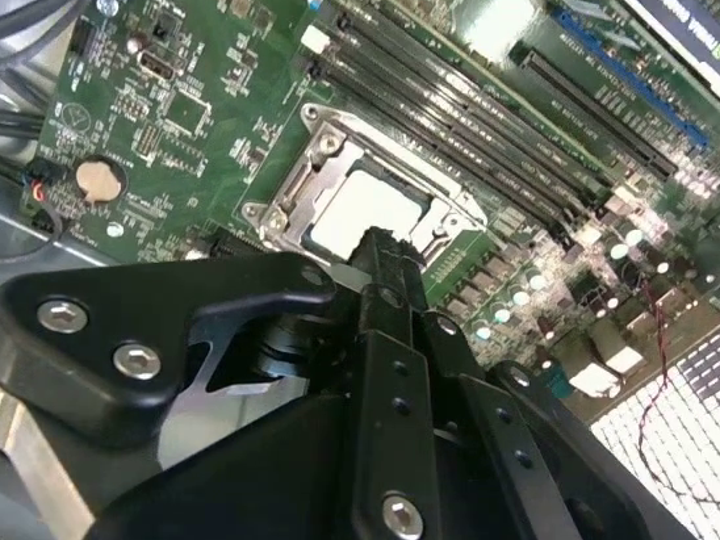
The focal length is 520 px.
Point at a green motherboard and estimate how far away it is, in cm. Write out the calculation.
Position in the image: (505, 121)
Endpoints: (70, 47), (705, 222)
Size in the image = √((705 − 70)² + (222 − 47)²) = 659 px
True size ≈ 29.6 cm
Distance from the camera = focal length × true size ÷ size in the image = 520 × 29.6 ÷ 659 = 23.4 cm
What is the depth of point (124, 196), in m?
0.25
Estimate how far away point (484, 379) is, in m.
0.11
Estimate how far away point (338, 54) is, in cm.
20.6
